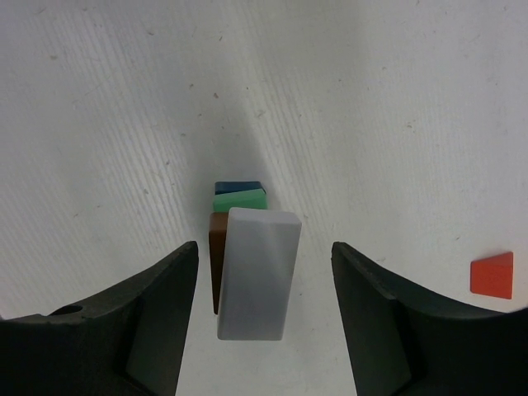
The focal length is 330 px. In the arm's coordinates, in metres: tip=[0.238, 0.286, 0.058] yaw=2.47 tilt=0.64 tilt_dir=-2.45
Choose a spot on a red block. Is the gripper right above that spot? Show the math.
Red block: at (492, 272)
Spot straight below the gripper: (267, 242)
Gap right in the picture ≈ 0.192 m
Gap up in the picture ≈ -0.063 m
Picture right, in the arm's axes = (cos(yaw), sin(yaw)) = (cos(2.47), sin(2.47)) = (-0.783, 0.622)
Picture up, in the arm's axes = (-sin(yaw), cos(yaw)) = (-0.622, -0.783)
Move = gap right × picture right + gap up × picture up = 0.192 × (-0.783, 0.622) + (-0.063) × (-0.622, -0.783) = (-0.111, 0.169) m
New position = tip + move = (0.238, 0.286) + (-0.111, 0.169) = (0.127, 0.455) m
Length of the move = √((-0.111)² + 0.169²) = 0.202 m
Lined up (within 0.02 m)? 0.202 ≥ 0.02, so no
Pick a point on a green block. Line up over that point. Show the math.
Green block: at (252, 198)
Spot straight below the gripper: (267, 242)
Gap right in the picture ≈ -0.004 m
Gap up in the picture ≈ 0.013 m
Picture right, in the arm's axes = (cos(yaw), sin(yaw)) = (cos(2.47), sin(2.47)) = (-0.783, 0.622)
Picture up, in the arm's axes = (-sin(yaw), cos(yaw)) = (-0.622, -0.783)
Move = gap right × picture right + gap up × picture up = -0.004 × (-0.783, 0.622) + 0.013 × (-0.622, -0.783) = (-0.005, -0.013) m
New position = tip + move = (0.238, 0.286) + (-0.005, -0.013) = (0.233, 0.273) m
Length of the move = √((-0.005)² + (-0.013)²) = 0.014 m
Already lined up (within 0.02 m)? 0.014 < 0.02, so yes
